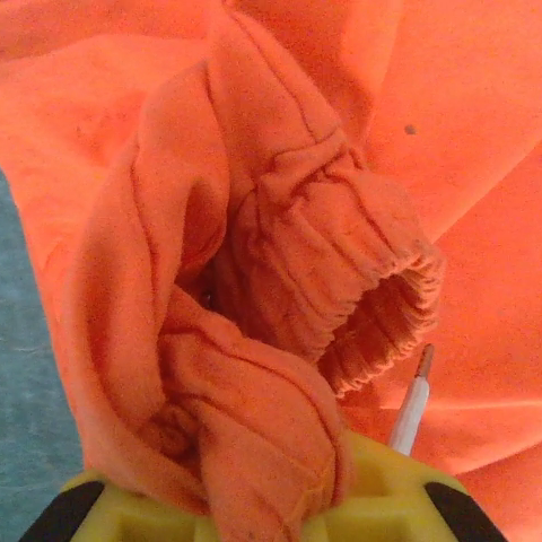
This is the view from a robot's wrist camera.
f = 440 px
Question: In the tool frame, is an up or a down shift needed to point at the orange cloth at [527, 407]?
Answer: down

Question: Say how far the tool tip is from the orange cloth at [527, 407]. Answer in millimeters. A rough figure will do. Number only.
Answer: 173

